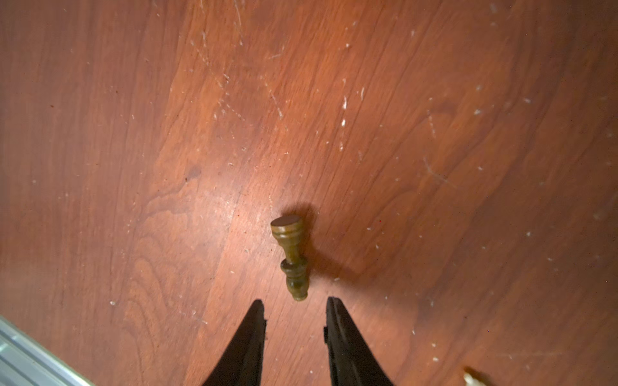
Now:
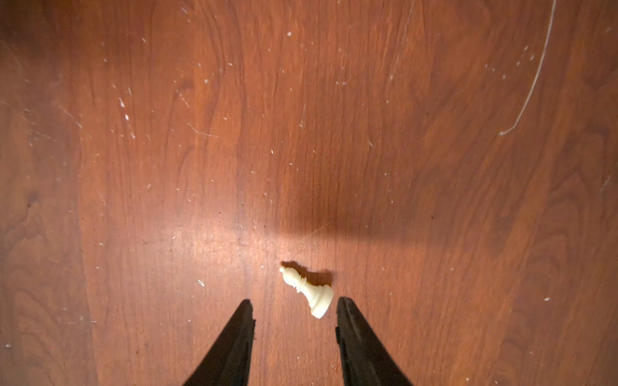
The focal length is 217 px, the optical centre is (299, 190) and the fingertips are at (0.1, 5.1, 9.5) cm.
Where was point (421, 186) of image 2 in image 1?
out of view
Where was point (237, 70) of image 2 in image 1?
[533, 112]
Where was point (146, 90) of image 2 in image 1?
[385, 97]
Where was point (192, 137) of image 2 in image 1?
[420, 175]
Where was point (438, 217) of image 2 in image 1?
out of view
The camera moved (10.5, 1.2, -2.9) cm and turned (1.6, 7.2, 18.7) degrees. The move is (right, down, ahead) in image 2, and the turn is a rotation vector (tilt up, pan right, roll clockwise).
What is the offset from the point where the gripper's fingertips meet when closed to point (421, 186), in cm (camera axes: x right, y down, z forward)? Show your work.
Same point in image 1: out of view, so can't triangulate
Depth by eye ≈ 13.5 cm
Right of the camera = (x − centre x) × depth ÷ focal length = (421 − 299) × 13.5 ÷ 217 = 7.6 cm
Down from the camera = (y − centre y) × depth ÷ focal length = (186 − 190) × 13.5 ÷ 217 = -0.2 cm
Offset = (right, down, depth) − fingertips = (7.6, -0.2, 13.5) − (0.1, 5.1, 9.5) = (7.5, -5.3, 4.0) cm
Between the fingers? no
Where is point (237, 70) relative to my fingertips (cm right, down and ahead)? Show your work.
Same point in image 1: (533, 112)
Lens distortion: small
Without the rotation = (533, 112) rotated by (-1.6, -7.2, -18.7) degrees = (448, 68)
Parallax in x = 448 − 237 = 211 px
Pixels from centre = 448 − 299 = 149 px
Depth = (focal length × move right − pixels from centre × move ahead) ÷ parallax = (217 × 10.5 − 149 × (-2.9)) ÷ 211 = (2278.5 − (-432.1)) ÷ 211 = 2710.6 ÷ 211 = 12.8 cm
Right of the camera ≈ -3.7 cm
Down from the camera ≈ -6.6 cm
Offset = (right, down, depth) − fingertips = (-3.7, -6.6, 12.8) − (0.1, 5.1, 9.5) = (-3.8, -11.7, 3.3) cm
Between the fingers? no
